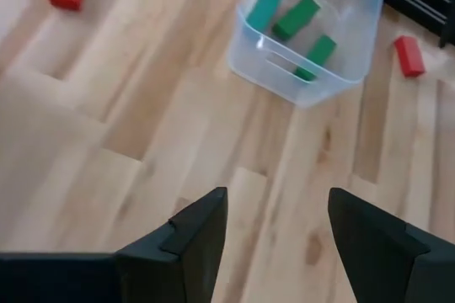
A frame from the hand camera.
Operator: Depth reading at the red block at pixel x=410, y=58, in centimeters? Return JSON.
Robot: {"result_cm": 40.2}
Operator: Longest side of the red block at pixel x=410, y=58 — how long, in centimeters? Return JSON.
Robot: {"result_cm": 6.4}
